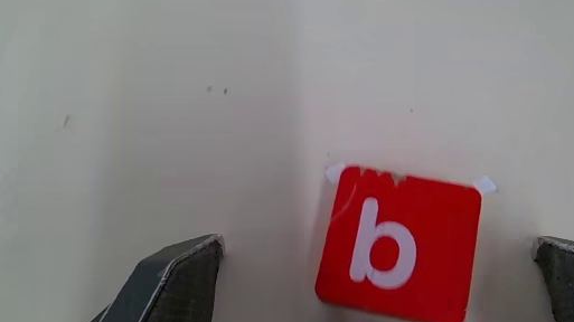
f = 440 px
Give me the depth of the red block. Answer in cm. about 9.4 centimeters
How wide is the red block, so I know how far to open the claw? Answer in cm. about 3.1 centimeters
